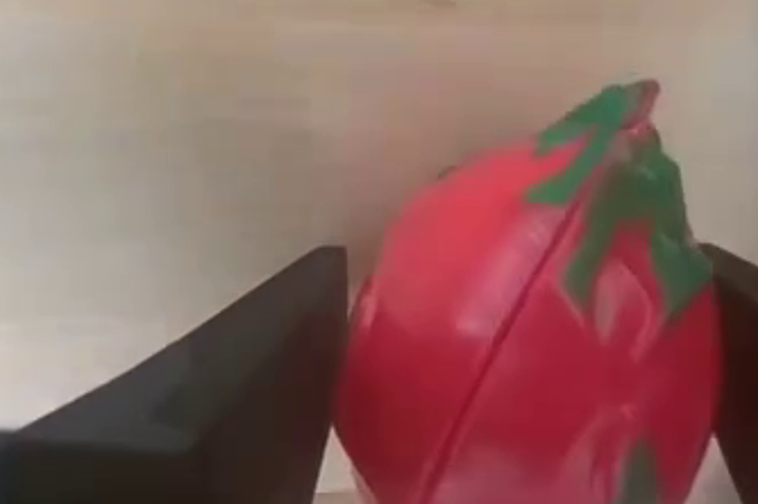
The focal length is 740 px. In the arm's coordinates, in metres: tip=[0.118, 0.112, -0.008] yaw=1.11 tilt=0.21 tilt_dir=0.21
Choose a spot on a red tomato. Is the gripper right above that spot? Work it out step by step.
Red tomato: pixel (529, 348)
Spot straight below the gripper: (522, 267)
Gap right in the image ≈ -0.008 m
Gap up in the image ≈ 0.015 m (measured in the arm's xy plane; from this camera angle, the point appears below the landing spot)
Image right, in the arm's axes = (cos(yaw), sin(yaw)) = (cos(1.11), sin(1.11)) = (0.445, 0.896)
Image up, in the arm's axes = (-sin(yaw), cos(yaw)) = (-0.896, 0.445)
Move = gap right * image right + gap up * image up = -0.008 * (0.445, 0.896) + 0.015 * (-0.896, 0.445) = (-0.017, 0.000) m
Goal = tip + move = (0.118, 0.112) + (-0.017, 0.000) = (0.101, 0.112) m
Length of the move = sqrt((-0.017)^2 + 0.000^2) = 0.017 m
Lined up (within 0.02 m)? 0.017 < 0.02, so yes
